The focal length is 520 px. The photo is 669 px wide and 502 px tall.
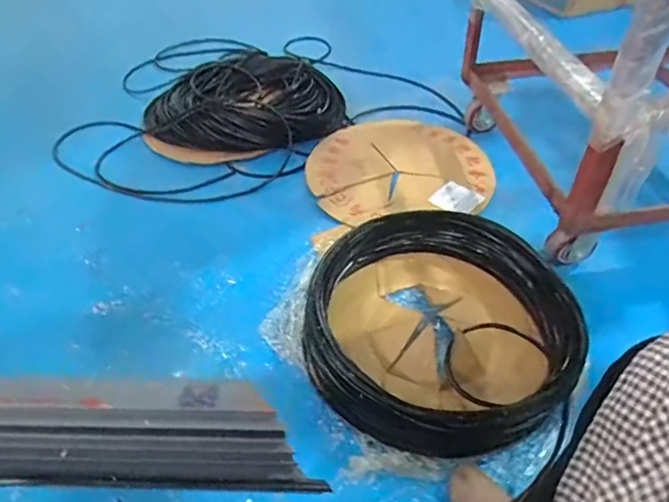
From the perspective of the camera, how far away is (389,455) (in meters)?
0.820

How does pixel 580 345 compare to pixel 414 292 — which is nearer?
pixel 580 345

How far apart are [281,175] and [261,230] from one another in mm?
187

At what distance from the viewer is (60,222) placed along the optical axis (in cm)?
121.8

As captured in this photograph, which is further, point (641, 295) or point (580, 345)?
point (641, 295)

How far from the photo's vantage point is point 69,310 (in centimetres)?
103.3

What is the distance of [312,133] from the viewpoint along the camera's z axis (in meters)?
1.361

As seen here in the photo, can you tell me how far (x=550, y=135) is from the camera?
58.51 inches

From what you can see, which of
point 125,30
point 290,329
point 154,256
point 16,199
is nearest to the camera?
point 290,329

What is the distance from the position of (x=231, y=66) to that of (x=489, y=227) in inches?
38.20

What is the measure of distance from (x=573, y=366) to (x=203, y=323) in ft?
2.188

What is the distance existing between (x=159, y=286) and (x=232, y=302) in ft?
0.581

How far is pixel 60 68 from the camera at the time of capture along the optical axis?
1.792 meters

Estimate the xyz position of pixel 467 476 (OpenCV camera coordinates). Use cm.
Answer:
(19.8, 33.5, 77.3)

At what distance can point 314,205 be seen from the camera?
4.060 ft

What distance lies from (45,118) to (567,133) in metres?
1.622

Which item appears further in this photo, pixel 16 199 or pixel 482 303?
pixel 16 199

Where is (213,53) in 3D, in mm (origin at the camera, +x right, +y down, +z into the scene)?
(-423, -689, 1819)

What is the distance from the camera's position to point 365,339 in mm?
967

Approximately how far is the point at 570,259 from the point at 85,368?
3.141ft

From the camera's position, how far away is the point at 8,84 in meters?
1.769

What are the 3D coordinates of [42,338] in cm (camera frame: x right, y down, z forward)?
(-54.3, 16.2, 96.8)

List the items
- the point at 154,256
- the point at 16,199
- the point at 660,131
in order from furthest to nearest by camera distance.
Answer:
1. the point at 16,199
2. the point at 154,256
3. the point at 660,131
